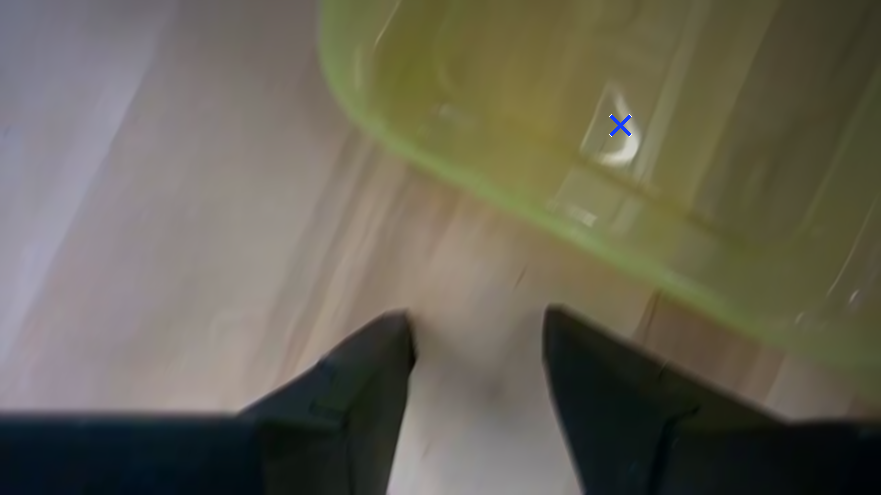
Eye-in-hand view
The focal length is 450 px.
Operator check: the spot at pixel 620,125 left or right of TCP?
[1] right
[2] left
[1]
